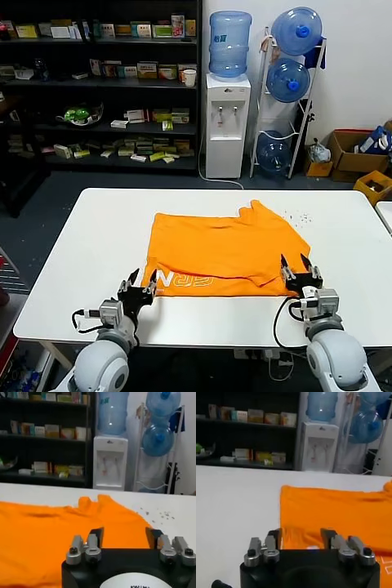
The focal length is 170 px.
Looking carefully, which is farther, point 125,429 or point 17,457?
point 17,457

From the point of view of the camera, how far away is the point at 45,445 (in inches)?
76.67

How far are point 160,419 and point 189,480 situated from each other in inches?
32.34

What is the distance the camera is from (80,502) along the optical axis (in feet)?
1.630

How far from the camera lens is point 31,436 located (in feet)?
5.690

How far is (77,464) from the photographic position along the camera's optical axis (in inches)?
77.22

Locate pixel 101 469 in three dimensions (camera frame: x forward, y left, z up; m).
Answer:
(1.605, -0.037, 0.192)

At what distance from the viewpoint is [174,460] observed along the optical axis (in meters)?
1.489

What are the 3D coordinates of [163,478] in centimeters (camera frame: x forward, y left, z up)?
(191.3, -74.4, 13.0)

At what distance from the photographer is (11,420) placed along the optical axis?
1.881m

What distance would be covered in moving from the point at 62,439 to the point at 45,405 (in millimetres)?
452

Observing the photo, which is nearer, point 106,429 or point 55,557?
point 55,557

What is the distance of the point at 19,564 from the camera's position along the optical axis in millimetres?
307

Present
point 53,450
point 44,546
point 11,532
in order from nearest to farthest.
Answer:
point 44,546 < point 11,532 < point 53,450

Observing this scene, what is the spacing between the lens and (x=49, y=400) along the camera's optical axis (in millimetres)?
1674

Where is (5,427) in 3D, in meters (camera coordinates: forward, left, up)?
(1.981, 0.988, 0.671)

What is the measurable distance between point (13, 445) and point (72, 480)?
2.685 feet

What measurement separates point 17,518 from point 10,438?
181.7 centimetres

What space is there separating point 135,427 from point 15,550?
1690mm

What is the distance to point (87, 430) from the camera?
5.144ft

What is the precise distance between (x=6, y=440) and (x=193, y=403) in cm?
198.5

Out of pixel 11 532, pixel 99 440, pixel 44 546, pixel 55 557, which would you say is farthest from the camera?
pixel 99 440

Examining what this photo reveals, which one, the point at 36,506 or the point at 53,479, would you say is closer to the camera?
the point at 36,506
